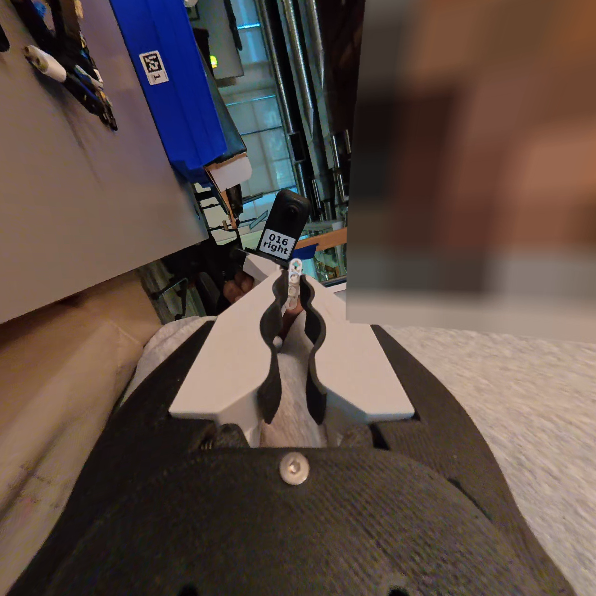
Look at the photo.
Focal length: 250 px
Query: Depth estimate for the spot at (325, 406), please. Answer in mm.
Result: 71mm
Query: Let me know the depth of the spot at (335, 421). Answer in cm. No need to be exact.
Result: 7cm
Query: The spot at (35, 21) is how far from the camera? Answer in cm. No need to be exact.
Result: 14cm
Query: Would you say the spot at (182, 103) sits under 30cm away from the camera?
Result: no
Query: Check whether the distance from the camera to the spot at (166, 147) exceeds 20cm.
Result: yes
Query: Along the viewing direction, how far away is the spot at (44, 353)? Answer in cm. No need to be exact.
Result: 12cm
